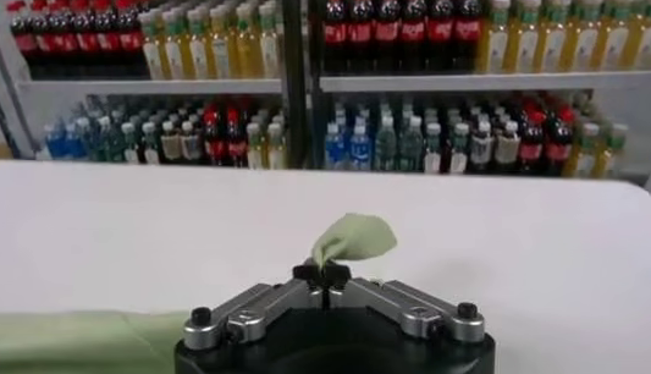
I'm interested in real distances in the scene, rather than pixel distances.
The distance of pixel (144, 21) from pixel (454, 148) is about 97.1 cm.
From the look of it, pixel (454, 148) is 118.5 cm from the camera.
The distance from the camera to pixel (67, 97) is 154.1 cm.
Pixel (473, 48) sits 109.6 cm from the camera.
